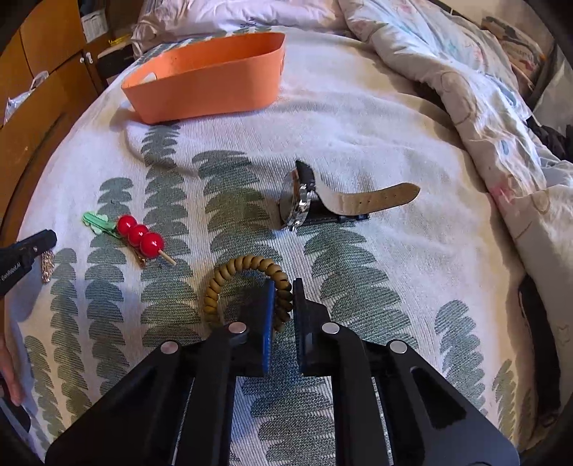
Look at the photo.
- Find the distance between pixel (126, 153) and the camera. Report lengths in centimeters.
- 19.6 centimeters.
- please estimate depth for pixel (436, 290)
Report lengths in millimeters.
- Maybe 126 millimeters.
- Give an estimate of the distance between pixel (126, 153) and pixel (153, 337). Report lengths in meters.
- approx 0.200 meters
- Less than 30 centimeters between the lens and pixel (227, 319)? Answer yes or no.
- Yes.
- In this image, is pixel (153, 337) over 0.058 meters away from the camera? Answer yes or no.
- Yes.
